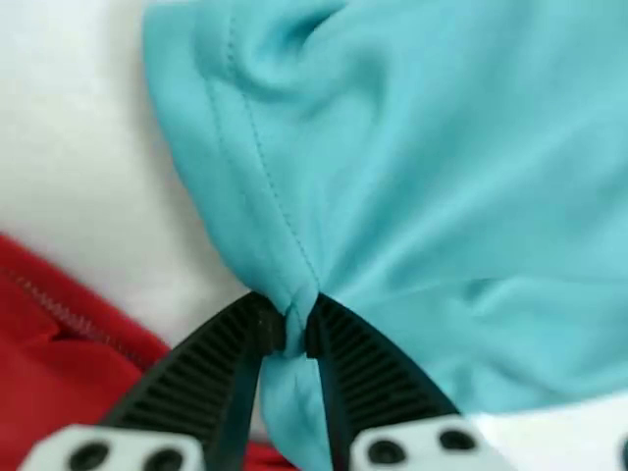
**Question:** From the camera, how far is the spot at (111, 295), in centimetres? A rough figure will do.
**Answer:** Maybe 15 cm.

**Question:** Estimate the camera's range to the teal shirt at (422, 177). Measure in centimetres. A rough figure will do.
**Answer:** Roughly 13 cm from the viewpoint.

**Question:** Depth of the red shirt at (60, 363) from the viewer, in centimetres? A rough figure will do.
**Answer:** The camera is 14 cm from the red shirt at (60, 363).

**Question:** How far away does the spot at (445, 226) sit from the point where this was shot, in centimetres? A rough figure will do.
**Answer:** Looks like 14 cm.

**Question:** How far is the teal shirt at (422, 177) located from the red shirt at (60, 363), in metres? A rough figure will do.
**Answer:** Roughly 0.13 m.

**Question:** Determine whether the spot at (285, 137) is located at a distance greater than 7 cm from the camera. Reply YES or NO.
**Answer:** YES

